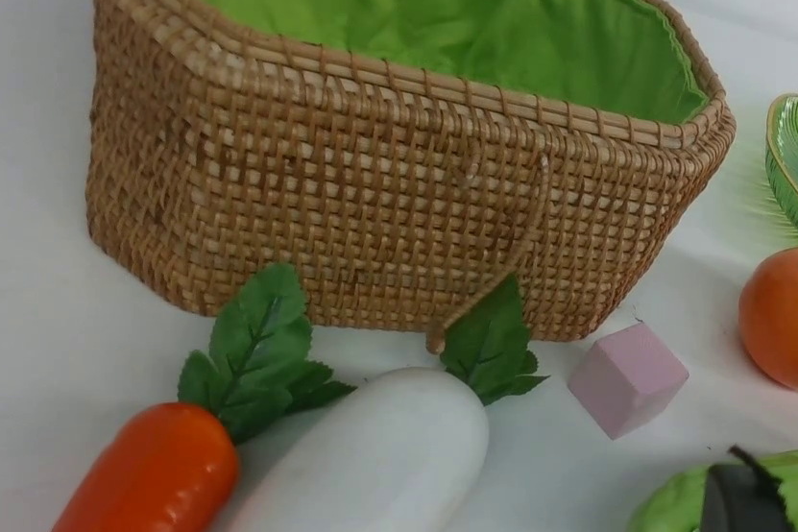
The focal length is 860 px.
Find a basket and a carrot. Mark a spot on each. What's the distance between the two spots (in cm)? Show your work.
Basket: at (330, 159), depth ≈ 31.6 cm
Carrot: at (156, 489), depth ≈ 26.3 cm
Gap across the image ≈ 11.6 cm
Depth gap = 31.6 - 26.3 = 5.3 cm
Distance = √(gap across the image² + depth gap²) = √(11.6² + 5.3²) = 12.8 cm
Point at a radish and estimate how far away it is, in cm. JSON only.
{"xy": [348, 510], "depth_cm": 27.2}
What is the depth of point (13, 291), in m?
0.334
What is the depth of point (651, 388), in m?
0.380
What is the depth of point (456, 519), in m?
0.340
